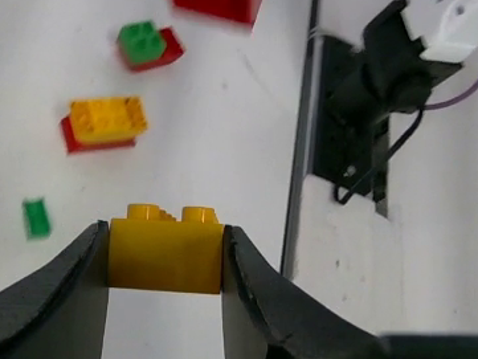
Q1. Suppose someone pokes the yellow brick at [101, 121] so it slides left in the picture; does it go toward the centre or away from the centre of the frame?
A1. away from the centre

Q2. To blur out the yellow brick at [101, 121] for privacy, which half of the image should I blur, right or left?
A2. left

